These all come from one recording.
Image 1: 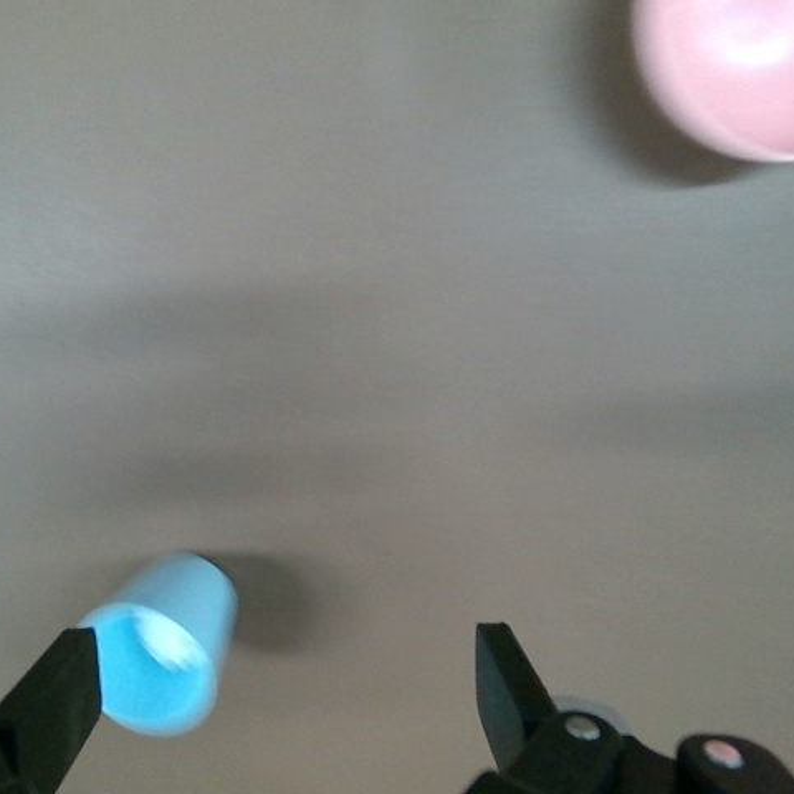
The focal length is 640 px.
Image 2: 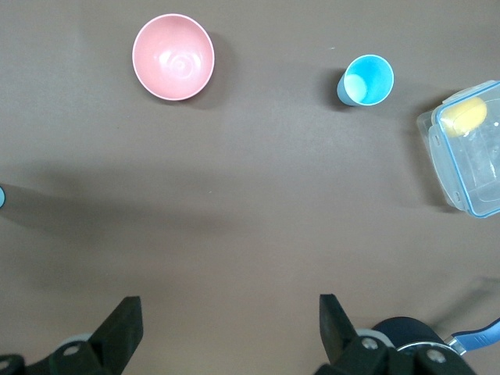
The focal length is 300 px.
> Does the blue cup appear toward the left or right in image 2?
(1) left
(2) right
(2) right
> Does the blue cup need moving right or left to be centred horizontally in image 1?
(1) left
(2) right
(2) right
